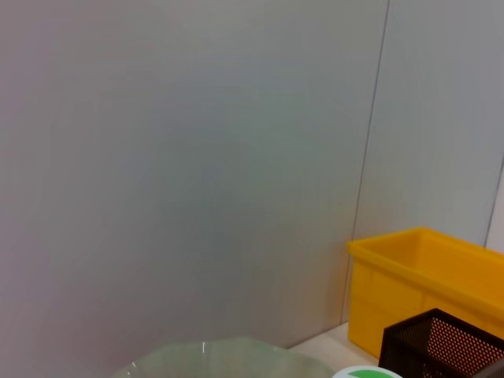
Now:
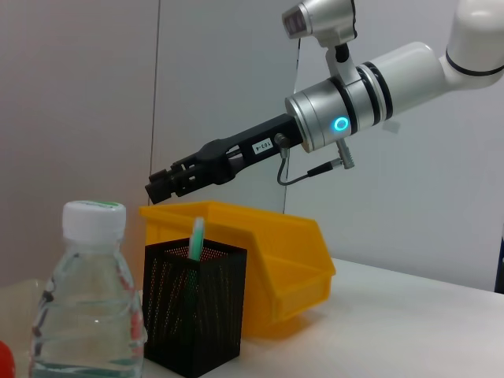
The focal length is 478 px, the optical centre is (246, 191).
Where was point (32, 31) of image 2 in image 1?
[256, 55]
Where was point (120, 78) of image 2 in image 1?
[339, 94]
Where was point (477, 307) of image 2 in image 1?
out of view
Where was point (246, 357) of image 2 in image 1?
out of view
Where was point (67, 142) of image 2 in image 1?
[280, 177]
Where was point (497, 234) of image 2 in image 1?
out of view
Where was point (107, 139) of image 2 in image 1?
[319, 168]
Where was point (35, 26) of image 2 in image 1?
[258, 48]
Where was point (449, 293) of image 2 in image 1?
out of view
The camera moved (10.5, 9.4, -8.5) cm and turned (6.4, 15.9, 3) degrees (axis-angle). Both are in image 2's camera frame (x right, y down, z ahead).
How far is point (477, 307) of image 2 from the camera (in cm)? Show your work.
Match in image 1: out of view, so can't triangulate
Depth ≈ 70.5 cm
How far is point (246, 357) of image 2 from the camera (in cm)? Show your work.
Match in image 1: out of view, so can't triangulate
Depth ≈ 48.6 cm
